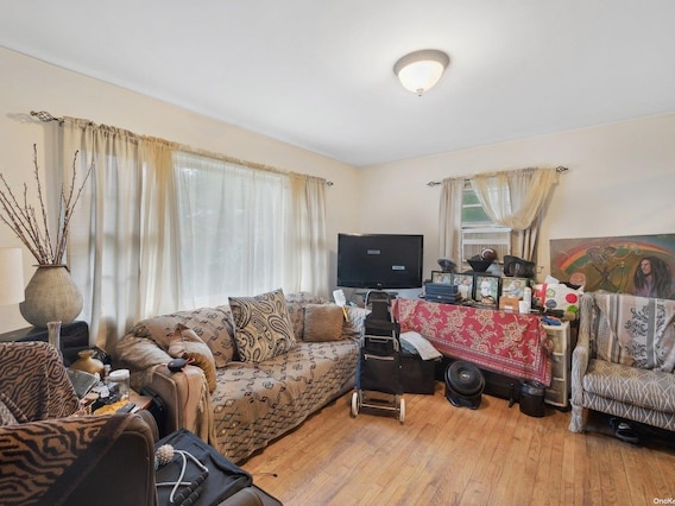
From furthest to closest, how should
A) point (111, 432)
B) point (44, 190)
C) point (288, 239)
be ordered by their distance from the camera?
point (288, 239) → point (44, 190) → point (111, 432)

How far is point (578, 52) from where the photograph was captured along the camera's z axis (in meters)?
1.86

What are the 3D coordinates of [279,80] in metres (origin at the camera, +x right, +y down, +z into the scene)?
(-0.42, -1.23, 2.11)

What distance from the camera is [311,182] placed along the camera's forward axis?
12.1 ft

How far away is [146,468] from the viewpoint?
1.60ft

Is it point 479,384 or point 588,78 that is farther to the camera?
point 479,384

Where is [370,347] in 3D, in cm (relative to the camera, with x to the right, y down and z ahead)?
(27, 81, 257)

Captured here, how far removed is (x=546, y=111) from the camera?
2672mm

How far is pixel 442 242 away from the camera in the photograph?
146 inches

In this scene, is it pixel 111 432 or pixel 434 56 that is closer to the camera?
pixel 111 432

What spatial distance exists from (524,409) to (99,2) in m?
3.85

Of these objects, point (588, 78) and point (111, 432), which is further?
point (588, 78)

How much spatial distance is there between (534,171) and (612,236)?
0.91m

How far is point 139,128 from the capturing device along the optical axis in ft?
7.39

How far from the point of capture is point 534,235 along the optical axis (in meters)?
3.20

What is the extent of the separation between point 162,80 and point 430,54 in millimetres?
1833

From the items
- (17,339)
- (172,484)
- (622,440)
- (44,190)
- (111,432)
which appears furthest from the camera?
(622,440)

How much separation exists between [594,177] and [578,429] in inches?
88.4

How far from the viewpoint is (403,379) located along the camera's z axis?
2891 mm

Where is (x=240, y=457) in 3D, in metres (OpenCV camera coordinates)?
(-0.60, 1.27, 1.81)

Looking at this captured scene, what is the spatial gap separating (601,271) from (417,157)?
230 centimetres

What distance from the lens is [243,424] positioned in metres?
1.82

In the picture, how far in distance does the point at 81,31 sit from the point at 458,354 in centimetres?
366
